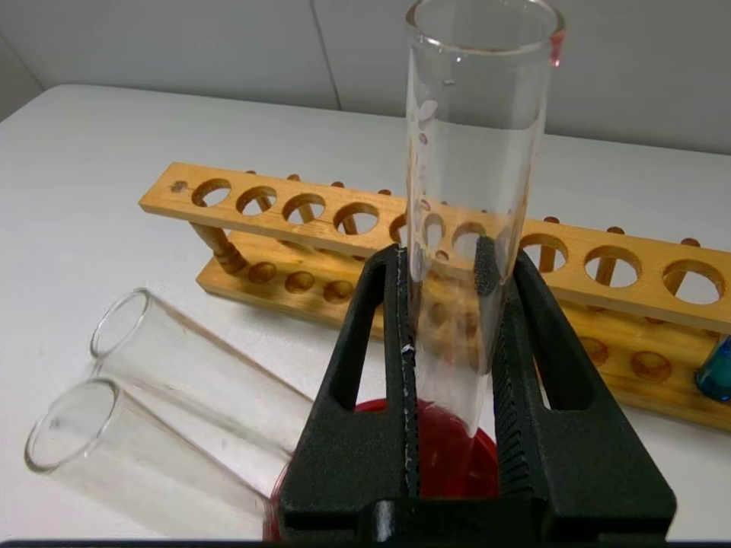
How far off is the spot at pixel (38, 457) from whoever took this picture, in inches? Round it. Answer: 11 inches
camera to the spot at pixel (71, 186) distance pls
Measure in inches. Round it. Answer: 18 inches
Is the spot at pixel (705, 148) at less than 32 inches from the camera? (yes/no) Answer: yes
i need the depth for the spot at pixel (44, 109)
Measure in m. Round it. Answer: 0.58 meters
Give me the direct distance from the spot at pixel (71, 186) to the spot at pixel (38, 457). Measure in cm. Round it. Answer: 27 centimeters
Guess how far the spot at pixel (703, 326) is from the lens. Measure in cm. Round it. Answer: 18 centimeters
